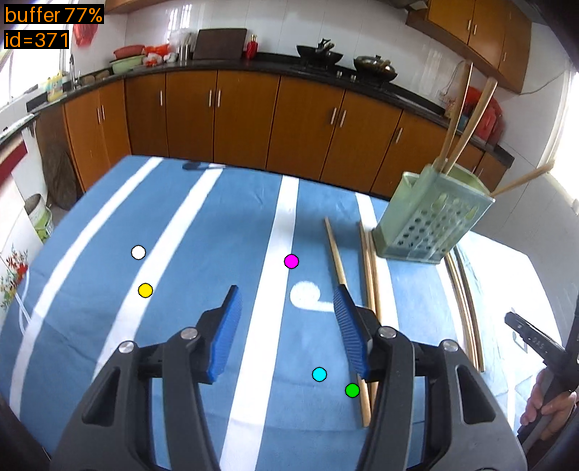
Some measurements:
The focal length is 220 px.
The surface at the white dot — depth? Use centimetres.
21.4 centimeters
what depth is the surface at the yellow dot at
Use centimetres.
18.7 centimeters
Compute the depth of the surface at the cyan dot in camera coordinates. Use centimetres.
16.7 centimeters
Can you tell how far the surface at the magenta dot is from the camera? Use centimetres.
25.1 centimeters
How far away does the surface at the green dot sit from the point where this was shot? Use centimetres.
15.8 centimeters
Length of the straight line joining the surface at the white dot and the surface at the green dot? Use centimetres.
26.5 centimeters
